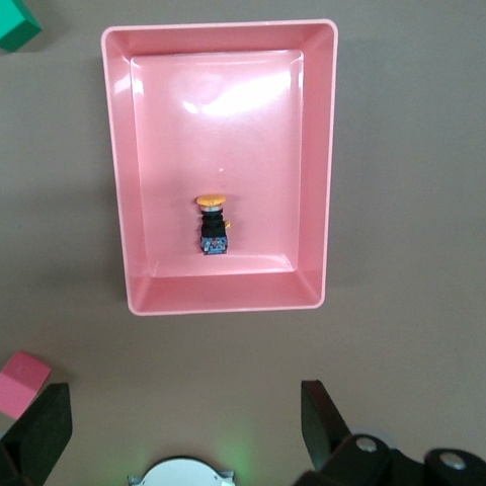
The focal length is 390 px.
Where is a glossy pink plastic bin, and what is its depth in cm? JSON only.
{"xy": [222, 106], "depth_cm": 50.5}
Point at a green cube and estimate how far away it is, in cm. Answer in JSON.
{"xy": [8, 24], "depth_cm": 43.2}
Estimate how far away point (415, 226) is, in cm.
55.7
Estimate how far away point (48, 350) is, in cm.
60.7
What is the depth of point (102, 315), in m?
0.591
